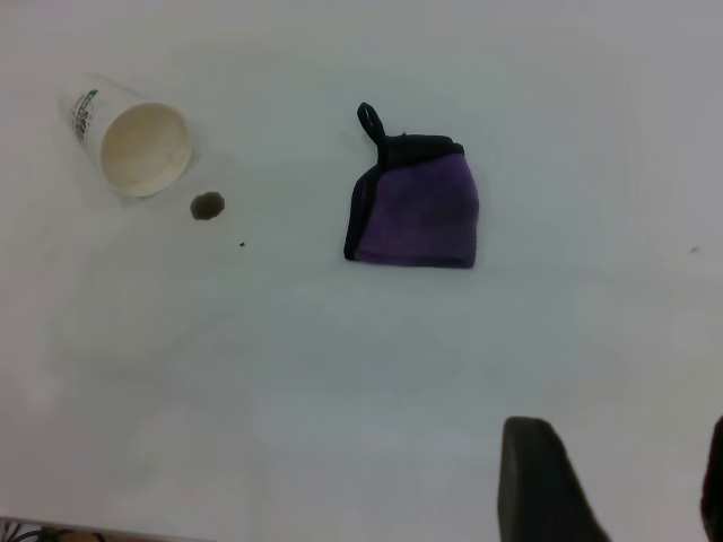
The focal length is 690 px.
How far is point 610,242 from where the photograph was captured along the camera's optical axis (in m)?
0.555

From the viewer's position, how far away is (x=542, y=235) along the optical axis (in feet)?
1.853

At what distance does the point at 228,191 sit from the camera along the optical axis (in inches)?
24.50

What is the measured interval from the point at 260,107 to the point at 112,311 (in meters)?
0.246

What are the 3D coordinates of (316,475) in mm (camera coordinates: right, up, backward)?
(-27, -138, -479)

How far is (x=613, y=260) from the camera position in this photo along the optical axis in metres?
0.546

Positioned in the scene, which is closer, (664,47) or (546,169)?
(546,169)

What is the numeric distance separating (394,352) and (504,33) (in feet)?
1.214

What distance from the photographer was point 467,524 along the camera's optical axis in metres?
0.453

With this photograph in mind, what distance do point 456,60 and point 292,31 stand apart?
0.590 ft

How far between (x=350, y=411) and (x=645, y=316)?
0.759 ft

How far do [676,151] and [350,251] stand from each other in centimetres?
29.5

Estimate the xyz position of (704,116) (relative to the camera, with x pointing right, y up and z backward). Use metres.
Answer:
(0.309, 0.142, -0.614)

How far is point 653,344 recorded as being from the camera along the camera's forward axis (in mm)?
506

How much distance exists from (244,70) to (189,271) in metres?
0.243

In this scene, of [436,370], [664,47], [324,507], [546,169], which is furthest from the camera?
[664,47]

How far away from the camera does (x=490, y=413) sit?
0.490 metres

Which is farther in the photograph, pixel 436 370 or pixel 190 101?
pixel 190 101

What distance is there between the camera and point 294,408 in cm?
50.6

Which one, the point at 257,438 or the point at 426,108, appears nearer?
the point at 257,438

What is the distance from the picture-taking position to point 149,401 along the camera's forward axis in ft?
1.709

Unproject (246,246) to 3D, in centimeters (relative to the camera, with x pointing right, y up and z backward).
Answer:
(-9.3, 2.6, -58.8)

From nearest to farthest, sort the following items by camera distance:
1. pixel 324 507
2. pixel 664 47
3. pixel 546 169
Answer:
1. pixel 324 507
2. pixel 546 169
3. pixel 664 47
